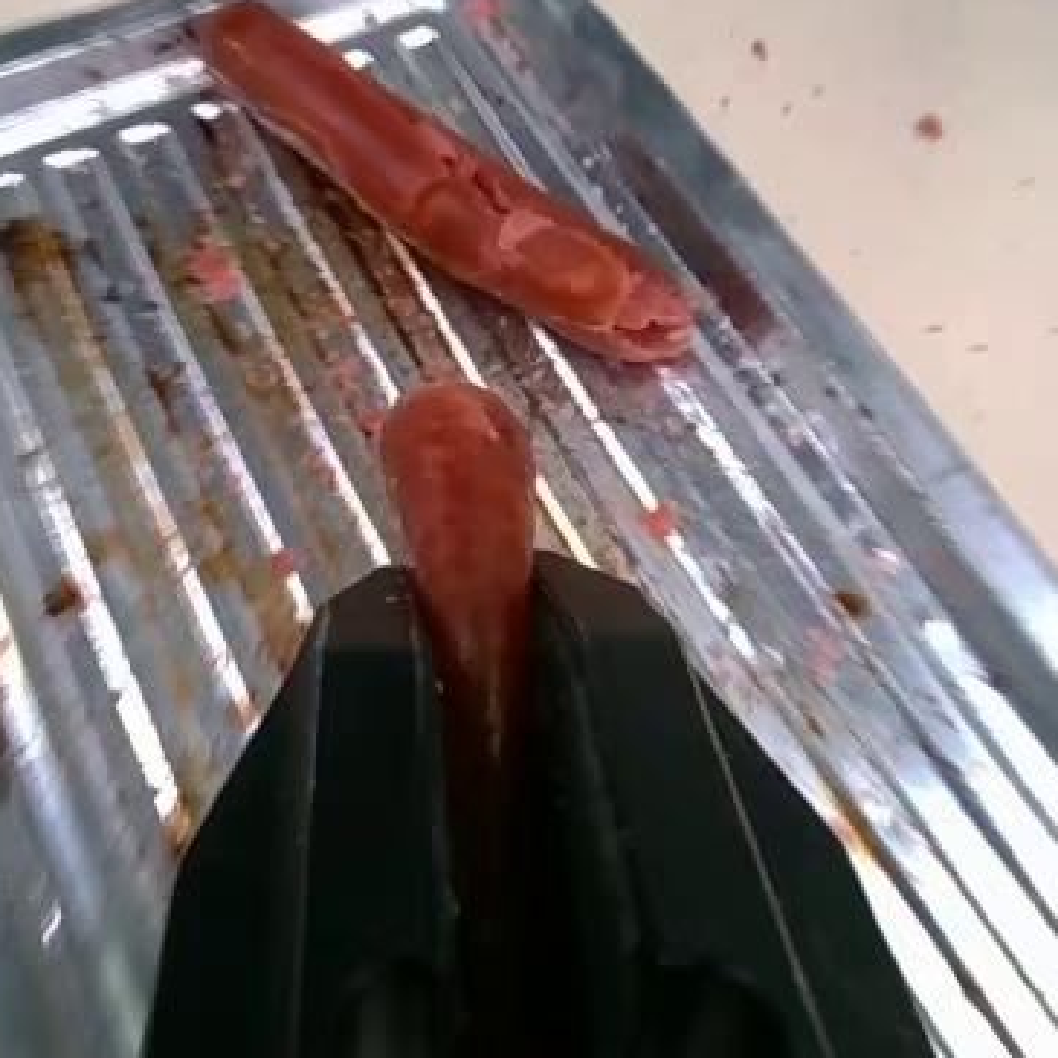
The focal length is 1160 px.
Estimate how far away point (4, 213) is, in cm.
17.0
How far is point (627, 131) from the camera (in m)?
0.175
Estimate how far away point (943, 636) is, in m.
0.141
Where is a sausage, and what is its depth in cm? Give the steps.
Position in the image: (453, 204)
Endpoints: (407, 239), (469, 144)
Span in pixels = √((469 - 407)² + (239 - 144)²) = 113 px
Real span ≈ 1.6 cm
Depth = focal length × real span / span in pixels = 1160 × 1.6 / 113 = 16.4 cm
